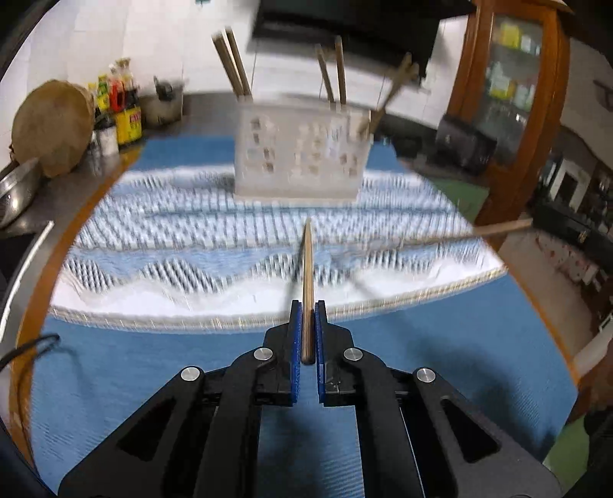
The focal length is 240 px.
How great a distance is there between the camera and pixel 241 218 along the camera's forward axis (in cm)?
29.7

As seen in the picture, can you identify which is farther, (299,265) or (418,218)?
(418,218)

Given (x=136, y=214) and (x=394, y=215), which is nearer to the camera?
(x=136, y=214)

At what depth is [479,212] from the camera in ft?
3.420

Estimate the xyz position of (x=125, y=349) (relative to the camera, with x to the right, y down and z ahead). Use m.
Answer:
(-0.156, 0.087, 0.142)

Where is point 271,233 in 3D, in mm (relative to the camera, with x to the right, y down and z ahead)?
(-46, -17, 286)

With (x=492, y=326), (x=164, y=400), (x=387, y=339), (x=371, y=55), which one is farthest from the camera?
(x=371, y=55)

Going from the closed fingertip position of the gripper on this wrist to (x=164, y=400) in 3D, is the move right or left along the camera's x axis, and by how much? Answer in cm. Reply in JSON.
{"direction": "left", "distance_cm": 4.3}

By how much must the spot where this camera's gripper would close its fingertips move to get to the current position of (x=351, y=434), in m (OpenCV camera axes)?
(0.031, 0.102, 0.001)

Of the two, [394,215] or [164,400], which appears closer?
[164,400]

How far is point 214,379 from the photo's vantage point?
0.217ft

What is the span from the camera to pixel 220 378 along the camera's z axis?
0.068 meters

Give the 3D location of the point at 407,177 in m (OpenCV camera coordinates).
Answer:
(0.236, -0.169, 0.516)

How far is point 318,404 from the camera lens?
5.83 inches

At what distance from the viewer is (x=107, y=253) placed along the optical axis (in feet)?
0.675

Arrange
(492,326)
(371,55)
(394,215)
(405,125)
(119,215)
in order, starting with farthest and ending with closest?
(405,125), (371,55), (394,215), (119,215), (492,326)

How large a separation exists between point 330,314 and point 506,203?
1.269m

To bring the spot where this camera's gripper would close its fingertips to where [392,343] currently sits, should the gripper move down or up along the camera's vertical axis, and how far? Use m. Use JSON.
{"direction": "down", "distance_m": 0.053}

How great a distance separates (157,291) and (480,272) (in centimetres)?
43.0

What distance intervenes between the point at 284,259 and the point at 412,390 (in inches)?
8.16

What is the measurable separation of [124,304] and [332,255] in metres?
0.234

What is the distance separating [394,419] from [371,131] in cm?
32.6

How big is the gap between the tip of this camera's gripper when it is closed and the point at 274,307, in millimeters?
87

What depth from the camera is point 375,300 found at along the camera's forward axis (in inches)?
9.19

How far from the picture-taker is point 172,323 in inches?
6.85

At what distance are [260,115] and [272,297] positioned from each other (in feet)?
0.687

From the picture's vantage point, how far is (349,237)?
1.001 feet
